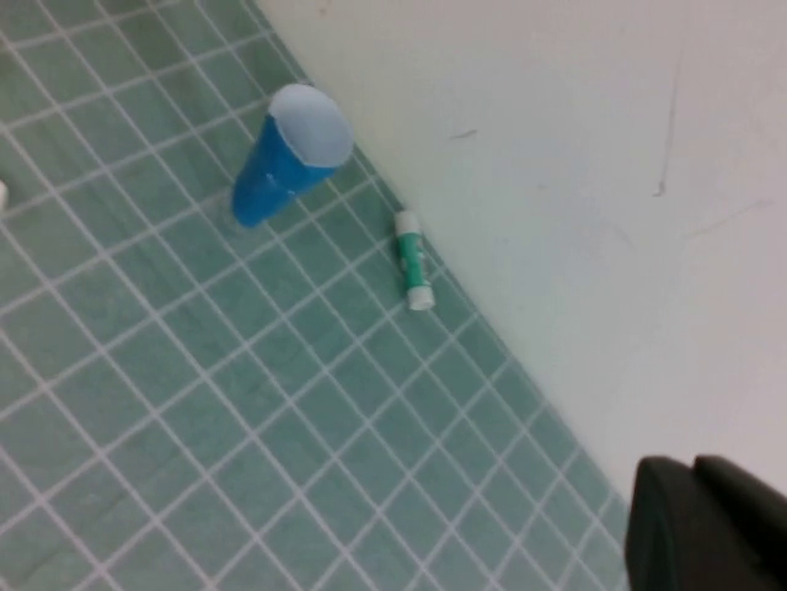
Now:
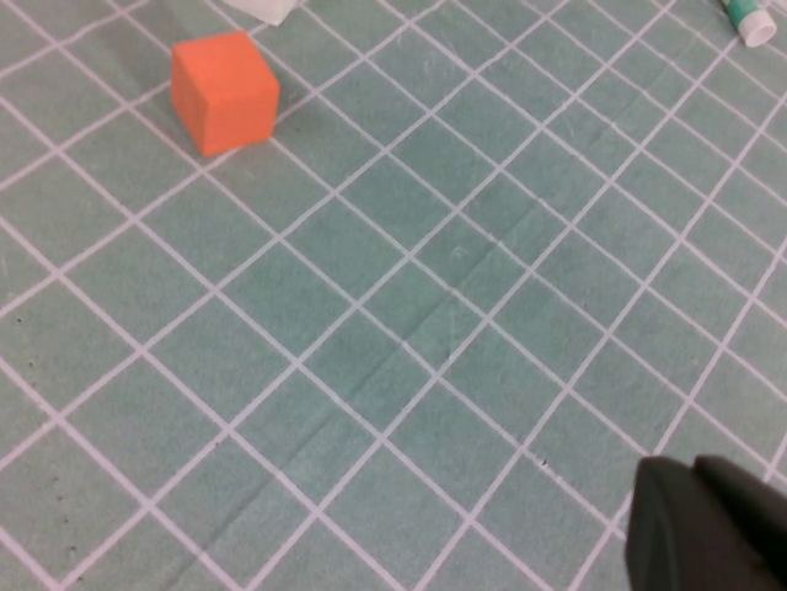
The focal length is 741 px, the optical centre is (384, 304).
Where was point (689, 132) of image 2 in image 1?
[335, 389]
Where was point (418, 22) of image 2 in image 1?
[118, 255]
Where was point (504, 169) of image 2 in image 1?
[156, 414]
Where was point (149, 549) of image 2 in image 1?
out of view
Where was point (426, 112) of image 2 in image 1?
[97, 350]
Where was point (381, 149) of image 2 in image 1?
[39, 385]
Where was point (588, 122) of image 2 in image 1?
[249, 372]
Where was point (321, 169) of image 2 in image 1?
out of view
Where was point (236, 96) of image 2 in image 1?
out of view
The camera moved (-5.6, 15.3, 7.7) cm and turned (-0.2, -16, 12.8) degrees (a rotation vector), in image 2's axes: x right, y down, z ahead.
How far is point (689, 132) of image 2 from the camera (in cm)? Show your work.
Match in image 1: (335, 389)
Lens distortion: small
Corrected for the turn = (335, 389) rotated by (0.2, 16, -12.8) degrees = (563, 374)
Shift in y = 374 - 132 = 242 px
Pixels from centre = 374 - 304 = 70 px
Depth = (focal length * move down - pixels from centre * move ahead) / shift = (741 * 15.3 - 70 * 7.7) / 242 = (11337.3 - 539) / 242 = 10798.3 / 242 = 44.6 cm
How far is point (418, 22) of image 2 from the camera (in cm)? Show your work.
Match in image 1: (118, 255)
Lens distortion: small
Corrected for the turn = (118, 255) rotated by (0.2, 16, -12.8) degrees = (330, 290)
Shift in y = 290 - 22 = 268 px
Pixels from centre = 290 - 304 = -14 px
Depth = (focal length * move down - pixels from centre * move ahead) / shift = (741 * 15.3 - (-14) * 7.7) / 268 = (11337.3 - (-107.8)) / 268 = 11445.1 / 268 = 42.7 cm
